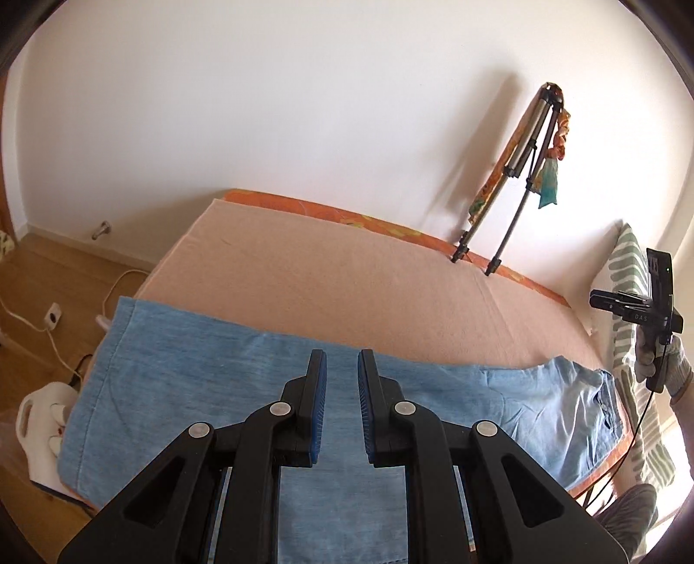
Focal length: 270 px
Point (290, 488) and point (418, 129): which of them is farther from the lens?
=> point (418, 129)
Point (443, 155) and point (157, 301): which of them is farther from the lens?
=> point (443, 155)
Point (540, 242) and point (339, 127): which of them is farther from the lens?
=> point (540, 242)
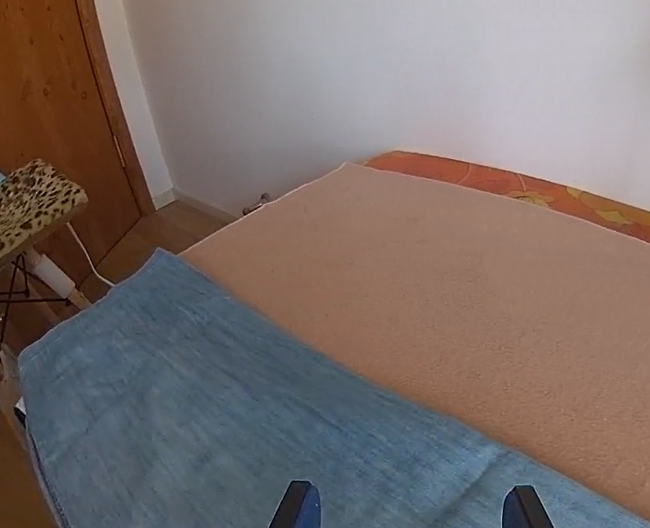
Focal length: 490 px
Point (232, 202) and point (405, 436): which of them is farther from the lens?
=> point (232, 202)
Point (620, 450) and point (432, 68): which of them is farther from the lens?
=> point (432, 68)
Point (415, 81) and point (55, 77): which of them is farther from the lens?
=> point (55, 77)
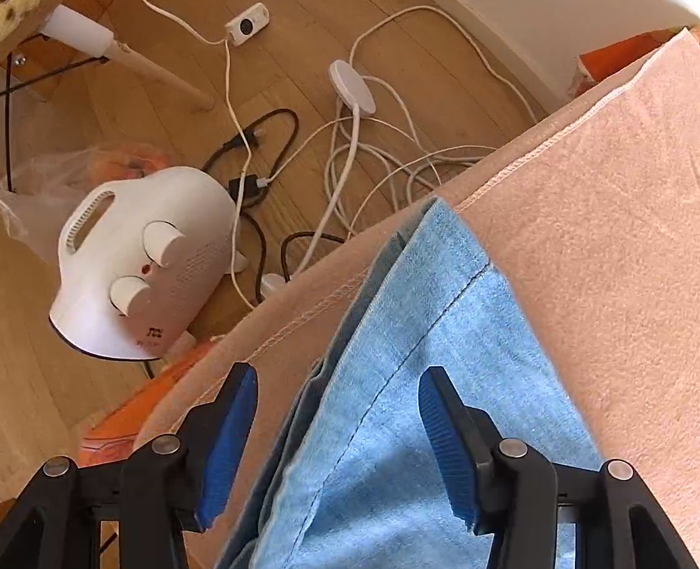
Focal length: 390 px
Point (415, 564) and point (626, 191): which of them is farther from the lens?
=> point (626, 191)
Point (521, 457) and point (594, 24): which of them is farther from the lens?
=> point (594, 24)
Point (643, 180) and point (162, 143): which of them is farther from the lens?
=> point (162, 143)
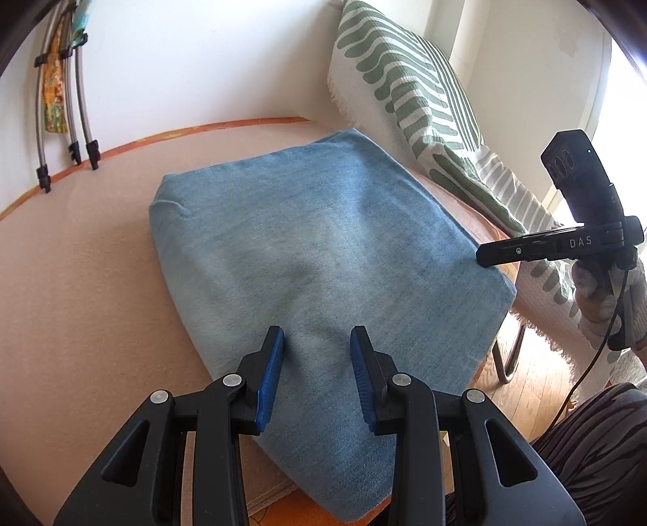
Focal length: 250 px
Point (336, 184) and point (252, 225): which of them is farther from the lens?
=> point (336, 184)
Point (152, 106) and point (319, 194): which of them is farther from the lens?
=> point (152, 106)
Point (246, 303) and point (123, 264): which of them is farther from the lens?
=> point (123, 264)
